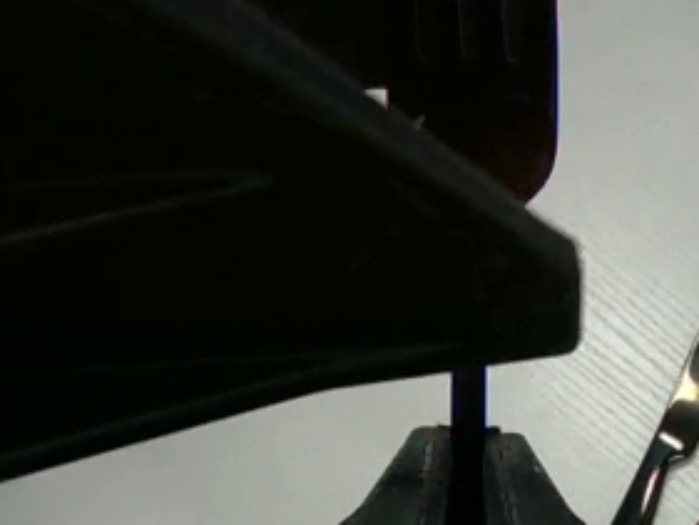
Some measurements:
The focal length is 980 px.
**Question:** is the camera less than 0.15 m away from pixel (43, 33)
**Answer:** yes

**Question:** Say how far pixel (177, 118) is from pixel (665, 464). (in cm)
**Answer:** 37 cm

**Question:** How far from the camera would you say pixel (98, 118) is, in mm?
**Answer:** 89 mm

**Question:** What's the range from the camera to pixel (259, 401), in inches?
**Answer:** 4 in

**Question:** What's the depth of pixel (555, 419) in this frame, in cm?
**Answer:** 44 cm

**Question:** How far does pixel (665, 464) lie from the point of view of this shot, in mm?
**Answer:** 411 mm

